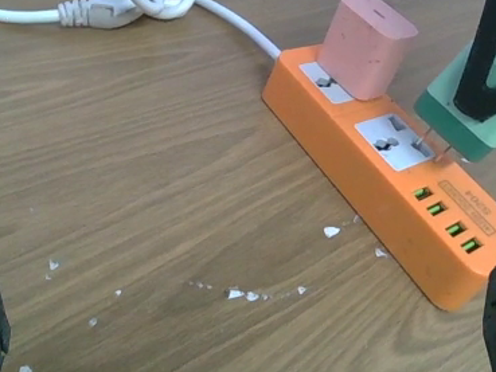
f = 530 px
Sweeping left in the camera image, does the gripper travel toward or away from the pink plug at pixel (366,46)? away from
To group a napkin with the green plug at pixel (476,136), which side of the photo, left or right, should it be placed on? right
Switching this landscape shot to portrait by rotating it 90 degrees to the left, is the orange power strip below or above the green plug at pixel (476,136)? below
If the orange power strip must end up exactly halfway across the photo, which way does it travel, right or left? left
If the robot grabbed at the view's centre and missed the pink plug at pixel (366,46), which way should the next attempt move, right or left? right
